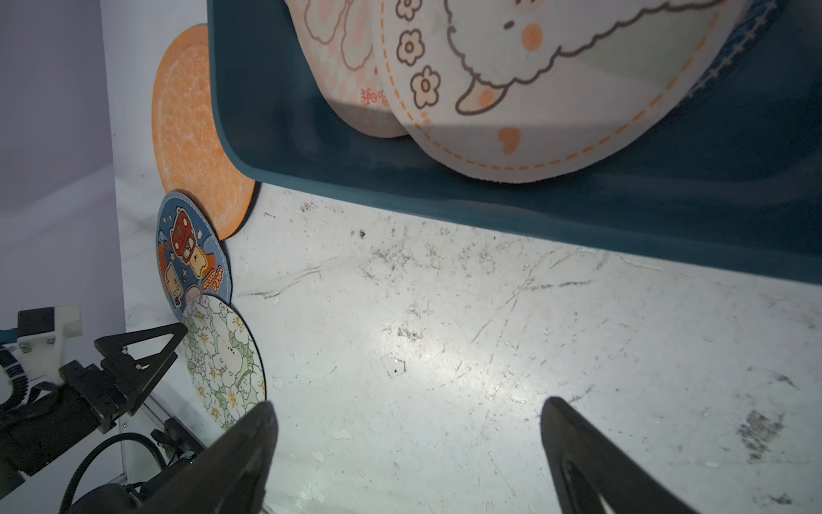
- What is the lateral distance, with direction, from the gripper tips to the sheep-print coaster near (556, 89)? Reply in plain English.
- Should be 7.8 cm to the right.
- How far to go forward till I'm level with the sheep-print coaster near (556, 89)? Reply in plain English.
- About 11.0 cm along the axis.
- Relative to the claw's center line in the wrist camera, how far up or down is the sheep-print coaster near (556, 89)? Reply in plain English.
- Estimate: 9.2 cm up.
